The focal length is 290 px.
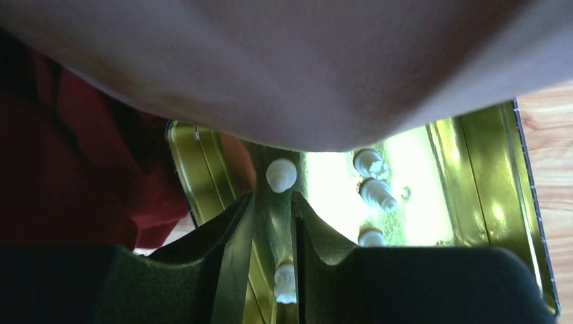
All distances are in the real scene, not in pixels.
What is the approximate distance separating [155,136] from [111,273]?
131 millimetres

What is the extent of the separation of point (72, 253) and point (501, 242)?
232 mm

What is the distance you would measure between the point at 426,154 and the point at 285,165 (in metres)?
0.09

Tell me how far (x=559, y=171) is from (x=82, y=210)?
28.2 centimetres

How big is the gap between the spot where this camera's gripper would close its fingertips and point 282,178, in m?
0.04

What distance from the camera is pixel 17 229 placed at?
10.4cm

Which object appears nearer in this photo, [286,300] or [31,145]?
[31,145]

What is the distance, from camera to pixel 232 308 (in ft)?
0.29

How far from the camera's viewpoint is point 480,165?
0.18m

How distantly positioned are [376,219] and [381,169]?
3.7 cm

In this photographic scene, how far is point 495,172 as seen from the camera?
0.560 ft

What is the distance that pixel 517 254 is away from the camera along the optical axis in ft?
0.56

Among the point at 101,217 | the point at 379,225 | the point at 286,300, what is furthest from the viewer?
the point at 379,225

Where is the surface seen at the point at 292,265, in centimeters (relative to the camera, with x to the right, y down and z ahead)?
(0.6, 7.3, 20.1)

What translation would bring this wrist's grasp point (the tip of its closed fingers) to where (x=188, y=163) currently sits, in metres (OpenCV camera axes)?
(-0.048, -0.018, 0.014)

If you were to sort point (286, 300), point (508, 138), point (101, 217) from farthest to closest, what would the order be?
point (286, 300)
point (508, 138)
point (101, 217)

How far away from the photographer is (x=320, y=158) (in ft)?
0.64

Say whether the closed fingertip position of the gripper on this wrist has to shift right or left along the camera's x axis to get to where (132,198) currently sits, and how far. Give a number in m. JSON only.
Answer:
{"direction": "left", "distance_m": 0.068}

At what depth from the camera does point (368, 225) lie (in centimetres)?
20.0

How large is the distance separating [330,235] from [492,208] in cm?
15.7

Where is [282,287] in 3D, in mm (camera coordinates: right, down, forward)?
(-1, 81, 185)

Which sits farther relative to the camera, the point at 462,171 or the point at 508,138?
the point at 462,171

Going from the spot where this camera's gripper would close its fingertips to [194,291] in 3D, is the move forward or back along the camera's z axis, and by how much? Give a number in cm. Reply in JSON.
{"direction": "back", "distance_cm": 9.5}

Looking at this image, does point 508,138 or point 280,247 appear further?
point 280,247

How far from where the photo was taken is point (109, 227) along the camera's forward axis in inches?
4.92

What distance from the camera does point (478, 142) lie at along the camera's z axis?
0.589 ft

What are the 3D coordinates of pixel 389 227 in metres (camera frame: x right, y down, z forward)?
(0.073, 0.046, 0.200)
